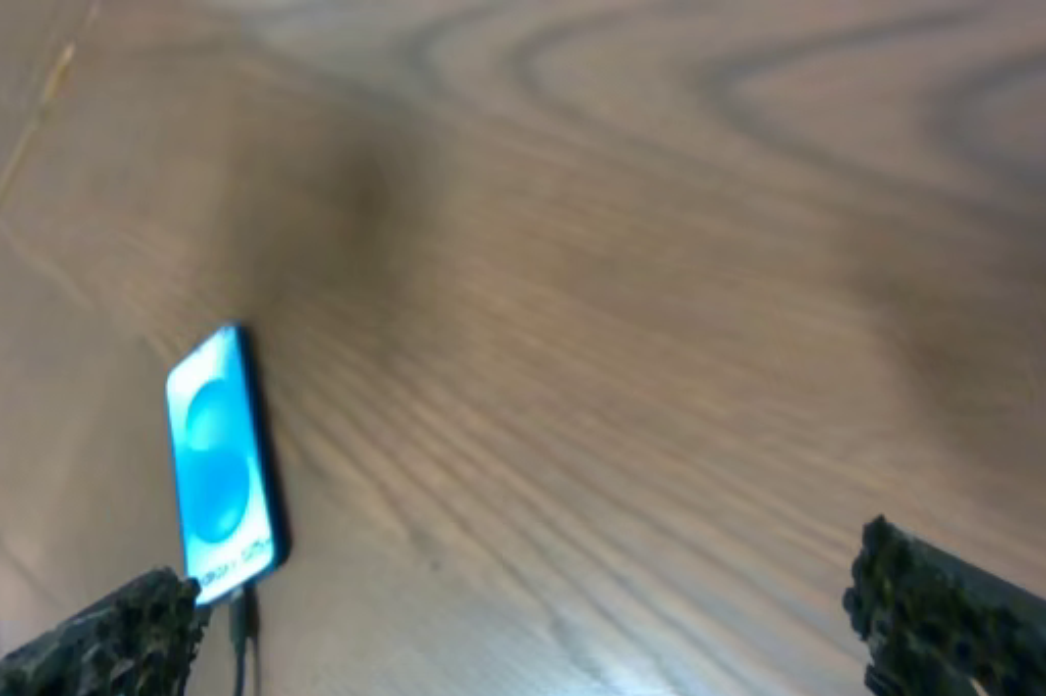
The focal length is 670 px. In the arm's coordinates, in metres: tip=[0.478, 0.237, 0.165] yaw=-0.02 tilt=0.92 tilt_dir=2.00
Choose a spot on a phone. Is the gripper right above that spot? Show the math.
Phone: pixel (227, 486)
Spot straight below the gripper: (736, 615)
Gap right in the image ~ -0.268 m
Gap up in the image ~ 0.069 m
Image right, in the arm's axes = (cos(yaw), sin(yaw)) = (cos(-0.02), sin(-0.02)) = (1.000, -0.020)
Image up, in the arm's axes = (-sin(yaw), cos(yaw)) = (0.020, 1.000)
Move = gap right * image right + gap up * image up = -0.268 * (1.000, -0.020) + 0.069 * (0.020, 1.000) = (-0.267, 0.074) m
Goal = tip + move = (0.478, 0.237) + (-0.267, 0.074) = (0.211, 0.311) m
Distance to move = sqrt((-0.267)**2 + 0.074**2) = 0.277 m
Lined up (within 0.02 m)? 0.277 >= 0.02, so no
